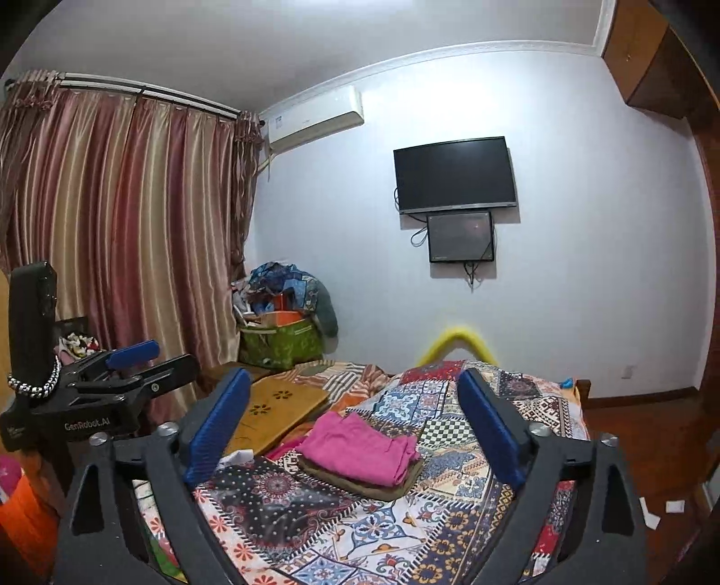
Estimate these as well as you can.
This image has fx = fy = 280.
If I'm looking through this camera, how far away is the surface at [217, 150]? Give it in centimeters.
185 centimeters
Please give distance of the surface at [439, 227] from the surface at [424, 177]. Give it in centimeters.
32 centimeters
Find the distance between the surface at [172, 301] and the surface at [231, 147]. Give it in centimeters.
139 centimeters
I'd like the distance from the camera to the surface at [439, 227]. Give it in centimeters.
152 centimeters
